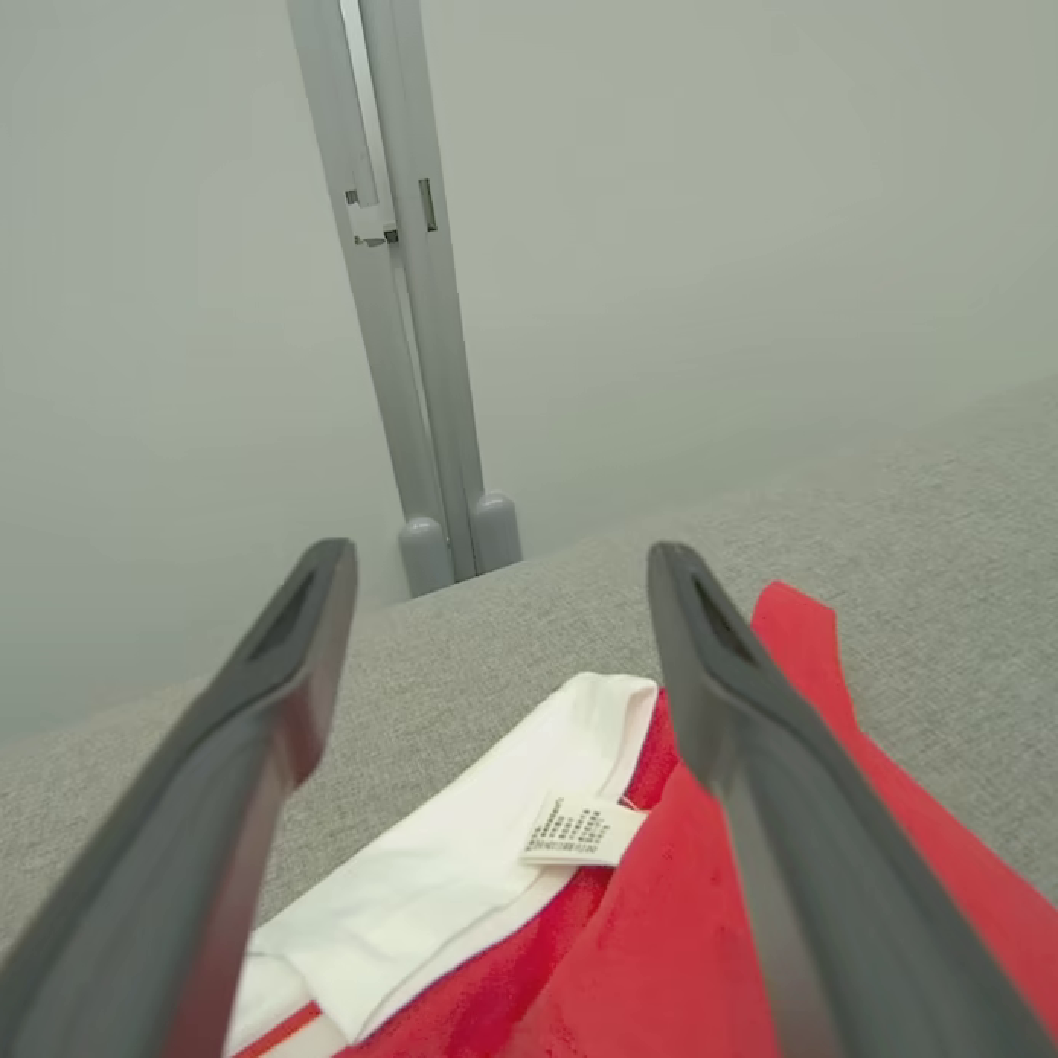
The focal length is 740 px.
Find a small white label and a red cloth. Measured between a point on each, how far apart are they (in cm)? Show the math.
Small white label: pixel (583, 825), depth ≈ 20.0 cm
Red cloth: pixel (610, 1003), depth ≈ 16.1 cm
Difference in the image plane ≈ 2.5 cm
Depth difference = 20.0 − 16.1 = 3.9 cm
Distance = √(difference in the image plane² + depth difference²) = √(2.5² + 3.9²) = 4.6 cm
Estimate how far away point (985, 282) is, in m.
0.751
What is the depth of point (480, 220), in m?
0.549
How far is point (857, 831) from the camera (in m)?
0.064
